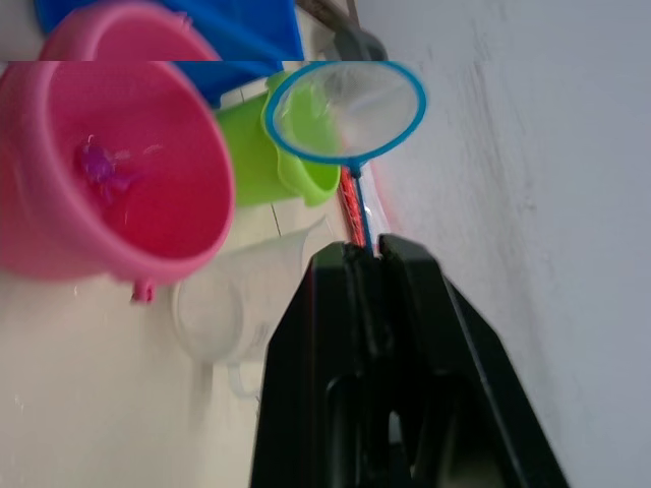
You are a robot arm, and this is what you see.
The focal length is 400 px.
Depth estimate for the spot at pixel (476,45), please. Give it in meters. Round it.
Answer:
Around 0.71 m.
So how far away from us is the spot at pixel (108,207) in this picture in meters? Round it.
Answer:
Around 0.22 m.
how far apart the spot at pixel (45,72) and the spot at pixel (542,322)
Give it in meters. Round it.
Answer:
Around 0.82 m.
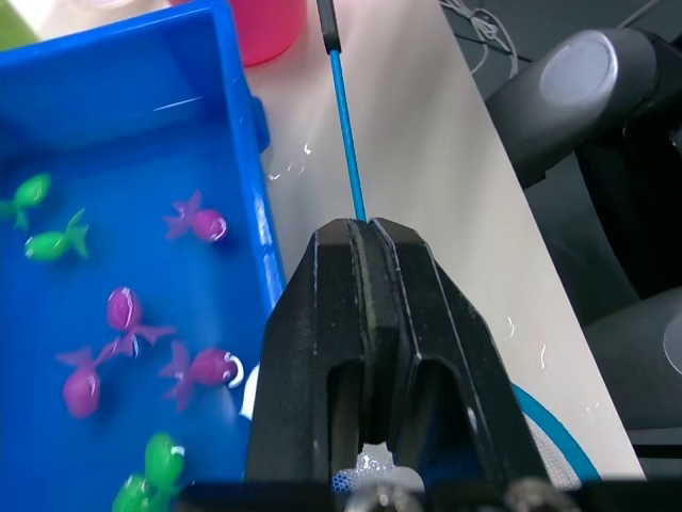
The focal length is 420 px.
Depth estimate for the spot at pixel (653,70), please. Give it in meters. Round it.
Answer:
Around 0.35 m.
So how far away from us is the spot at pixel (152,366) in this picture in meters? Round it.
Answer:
Around 0.22 m.
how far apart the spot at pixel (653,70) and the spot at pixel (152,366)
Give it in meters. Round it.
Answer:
Around 0.44 m.
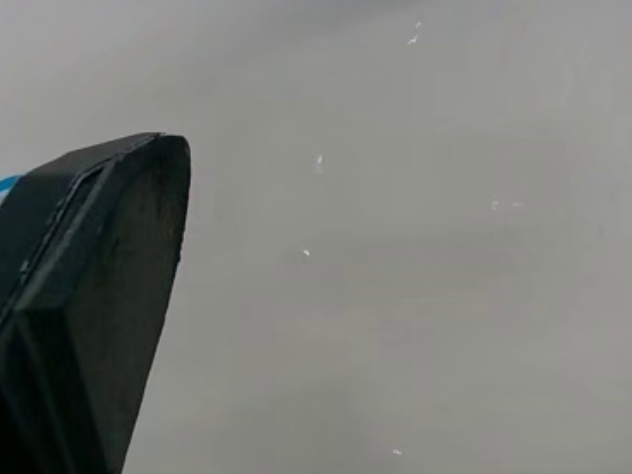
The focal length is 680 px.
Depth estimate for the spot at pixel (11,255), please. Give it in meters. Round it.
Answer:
Around 0.06 m.
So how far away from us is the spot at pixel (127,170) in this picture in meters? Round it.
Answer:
Around 0.08 m.
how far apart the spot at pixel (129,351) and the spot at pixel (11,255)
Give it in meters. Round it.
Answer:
Around 0.02 m.
